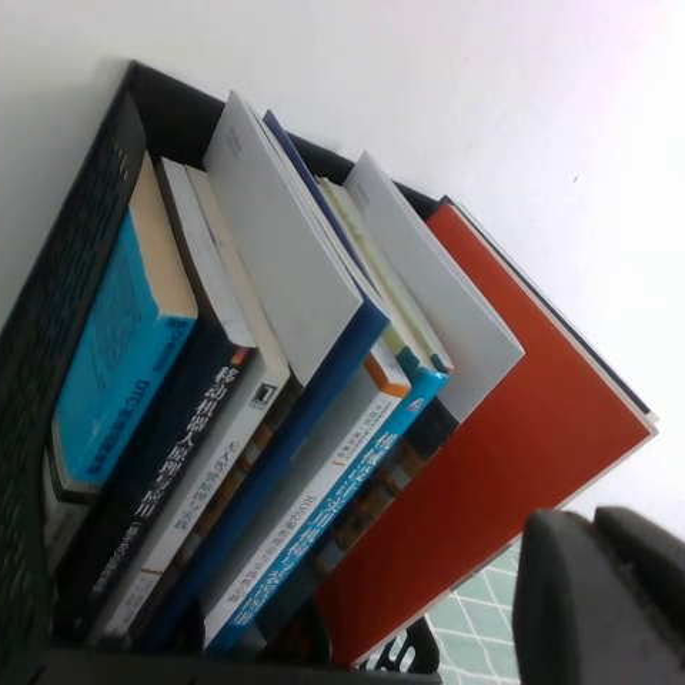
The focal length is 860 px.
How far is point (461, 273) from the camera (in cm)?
47.0
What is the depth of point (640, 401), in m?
0.469
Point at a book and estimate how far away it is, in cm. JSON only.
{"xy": [143, 314], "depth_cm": 40.8}
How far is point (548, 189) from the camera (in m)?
0.675
